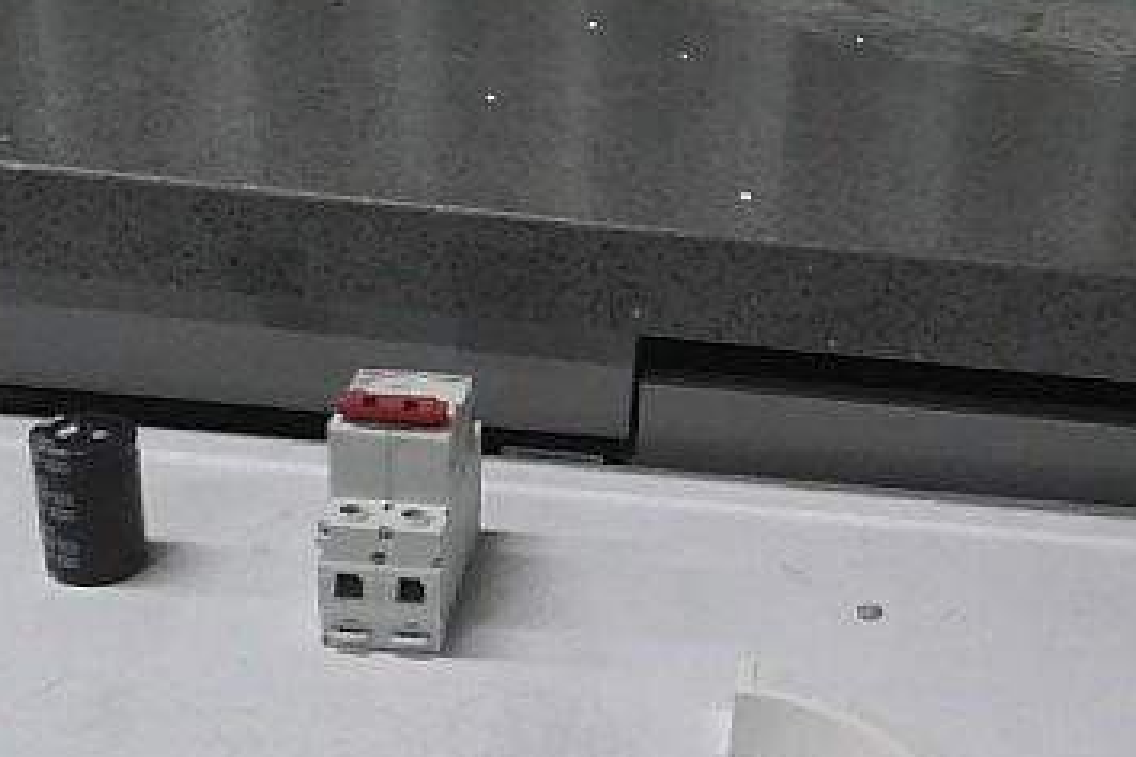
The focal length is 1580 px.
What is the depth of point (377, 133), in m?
0.61
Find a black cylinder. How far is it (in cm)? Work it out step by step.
Position in the image: (91, 495)
Edges: (78, 411), (100, 586)
Size in the image = sqrt((100 - 78)^2 + (586 - 411)^2) = 176 px
Actual size ≈ 5.4 cm
Depth = focal length * actual size / size in the image = 1580 * 5.4 / 176 = 48.5 cm
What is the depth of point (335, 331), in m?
0.57
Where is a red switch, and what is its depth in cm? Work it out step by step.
Position in the image: (393, 508)
Edges: (397, 370), (397, 649)
Size in the image = 649 - 370 = 279 px
Actual size ≈ 8.3 cm
Depth = focal length * actual size / size in the image = 1580 * 8.3 / 279 = 47.0 cm
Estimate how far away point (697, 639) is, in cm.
49.0
